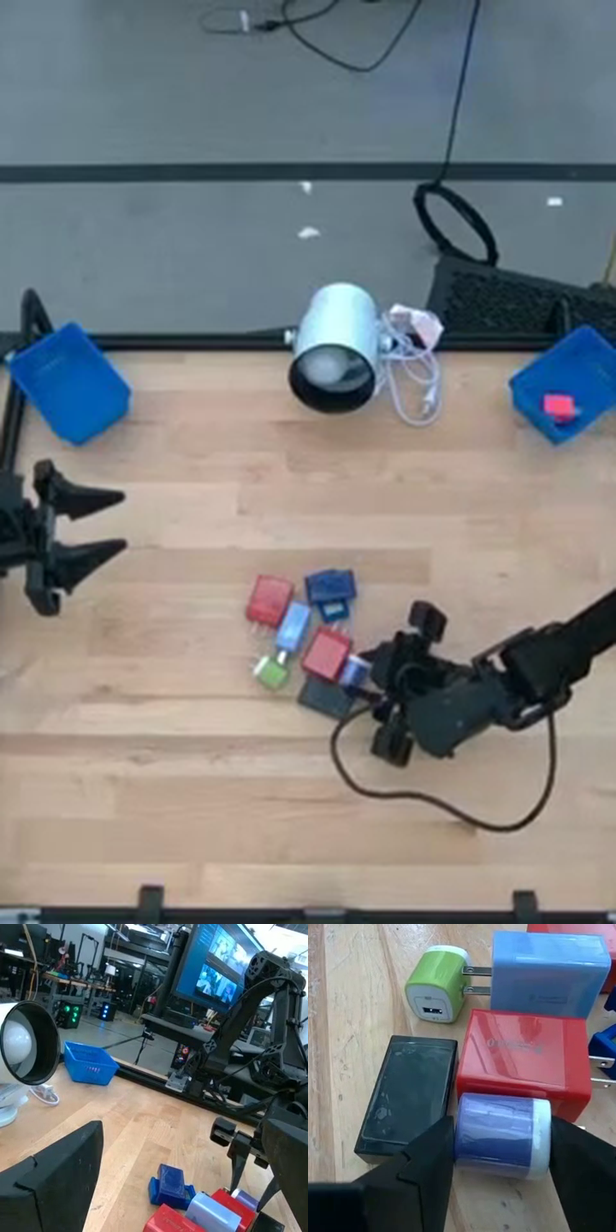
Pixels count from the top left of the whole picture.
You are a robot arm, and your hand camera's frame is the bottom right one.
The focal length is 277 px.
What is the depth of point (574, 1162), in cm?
7.8
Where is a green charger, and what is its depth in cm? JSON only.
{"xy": [438, 994], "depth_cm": 14.7}
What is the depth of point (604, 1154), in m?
0.07
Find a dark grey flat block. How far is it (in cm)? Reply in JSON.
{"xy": [409, 1096], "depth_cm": 12.1}
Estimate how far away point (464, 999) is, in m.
0.16
